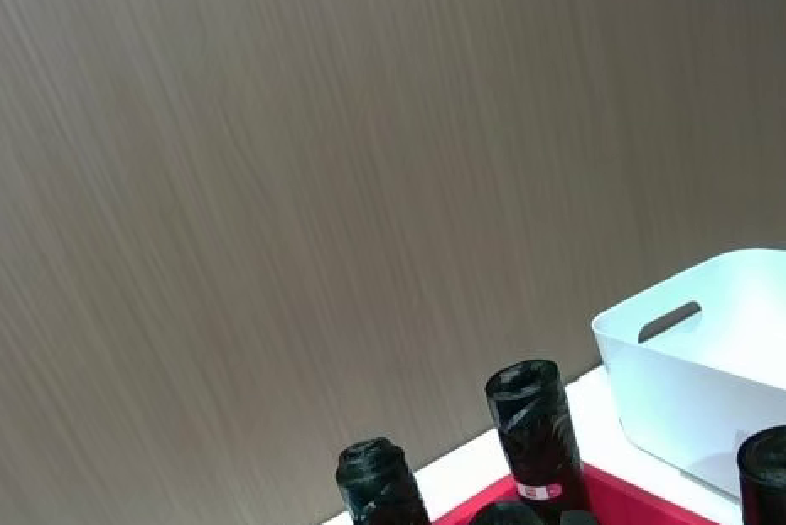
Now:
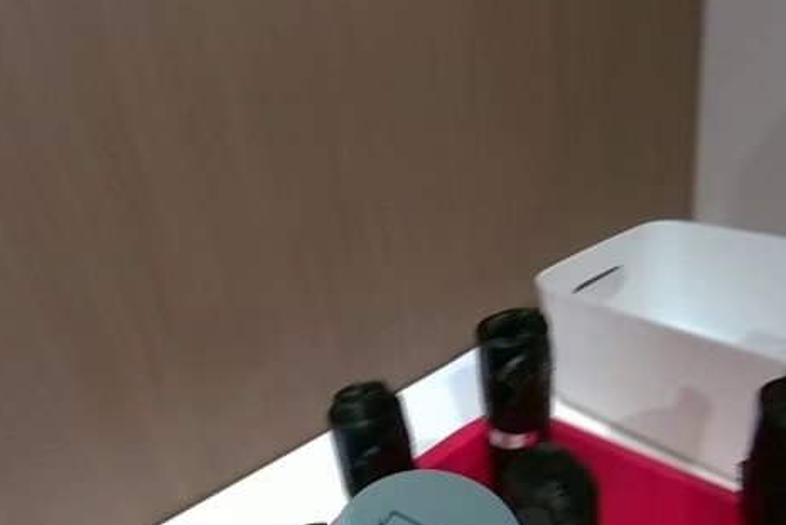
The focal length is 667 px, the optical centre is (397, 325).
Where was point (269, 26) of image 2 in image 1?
[308, 108]
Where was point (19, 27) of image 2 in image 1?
[90, 143]
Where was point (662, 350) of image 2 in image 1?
[712, 392]
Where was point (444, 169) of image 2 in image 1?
[500, 217]
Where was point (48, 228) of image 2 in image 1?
[122, 307]
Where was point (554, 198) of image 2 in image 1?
[630, 233]
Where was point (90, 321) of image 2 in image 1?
[163, 384]
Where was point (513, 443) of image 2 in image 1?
[538, 495]
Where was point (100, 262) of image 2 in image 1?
[169, 332]
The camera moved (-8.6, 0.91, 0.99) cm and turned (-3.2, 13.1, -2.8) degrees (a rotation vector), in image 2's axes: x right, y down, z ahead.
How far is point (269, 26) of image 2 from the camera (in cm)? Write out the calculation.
Same point in image 1: (308, 108)
Lens distortion: small
With the camera's turn undone = (308, 108) rotated by (3.2, -13.1, 2.8) degrees = (154, 43)
Disparity in x = 154 − 269 = -115 px
Pixels from centre = 154 − 397 = -243 px
Depth = (focal length × move right − pixels from centre × move ahead) ÷ disparity = (667 × (-8.6) − (-243) × 0.99) ÷ (-115) = (-5736.2 − (-240.57)) ÷ (-115) = -5495.63 ÷ (-115) = 47.8 cm
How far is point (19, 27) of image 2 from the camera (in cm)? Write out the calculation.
Same point in image 1: (90, 143)
Lens distortion: small
With the camera's turn undone = (90, 143) rotated by (3.2, -13.1, 2.8) degrees = (-117, 50)
Disparity in x = -117 − 19 = -136 px
Pixels from centre = -117 − 397 = -514 px
Depth = (focal length × move right − pixels from centre × move ahead) ÷ disparity = (667 × (-8.6) − (-514) × 0.99) ÷ (-136) = (-5736.2 − (-508.86)) ÷ (-136) = -5227.34 ÷ (-136) = 38.4 cm
